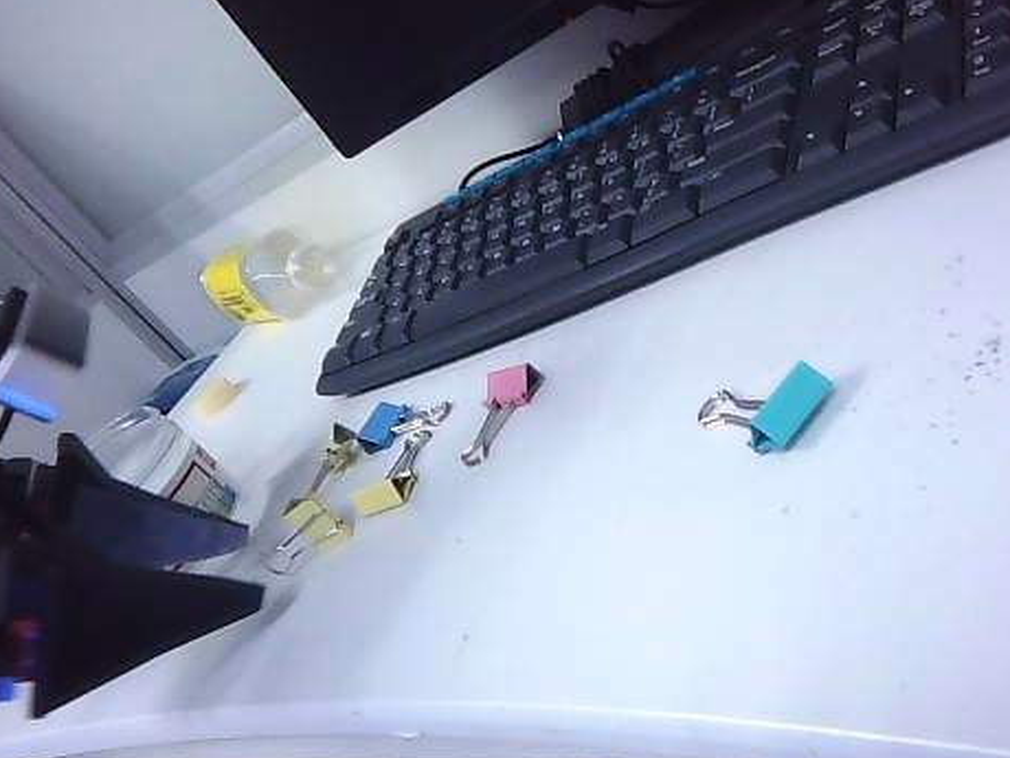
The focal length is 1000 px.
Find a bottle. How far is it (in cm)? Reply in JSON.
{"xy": [264, 280], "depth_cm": 73.6}
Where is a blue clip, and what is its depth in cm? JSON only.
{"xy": [776, 422], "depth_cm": 28.3}
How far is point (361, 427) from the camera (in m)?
0.509
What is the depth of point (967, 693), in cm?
19.9
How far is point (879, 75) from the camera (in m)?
0.380
